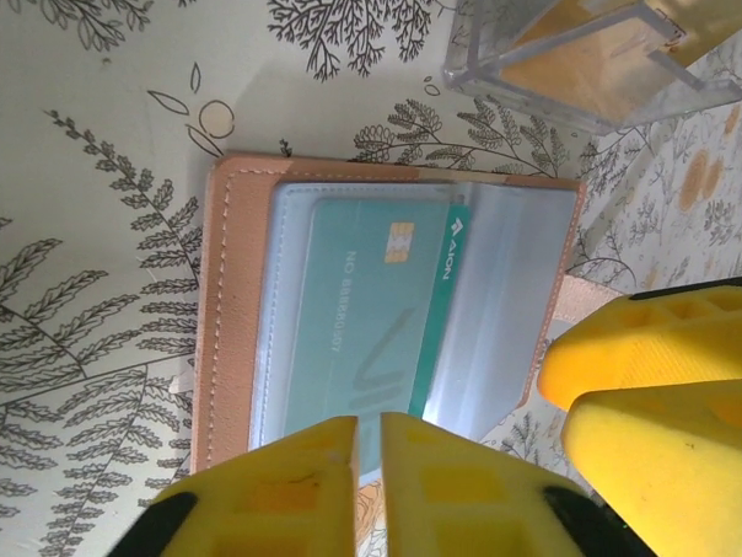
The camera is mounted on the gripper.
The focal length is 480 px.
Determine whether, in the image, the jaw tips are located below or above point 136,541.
Above.
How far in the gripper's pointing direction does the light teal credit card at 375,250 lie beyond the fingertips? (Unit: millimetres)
40
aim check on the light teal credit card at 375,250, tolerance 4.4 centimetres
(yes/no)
Yes.
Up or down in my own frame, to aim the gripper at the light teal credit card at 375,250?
up
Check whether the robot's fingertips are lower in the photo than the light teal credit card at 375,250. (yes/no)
Yes.
